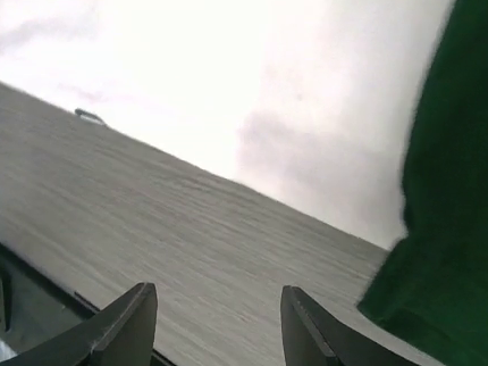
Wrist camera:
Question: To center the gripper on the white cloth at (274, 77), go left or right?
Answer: Right

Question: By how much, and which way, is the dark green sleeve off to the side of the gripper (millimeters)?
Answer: Right 95 millimetres

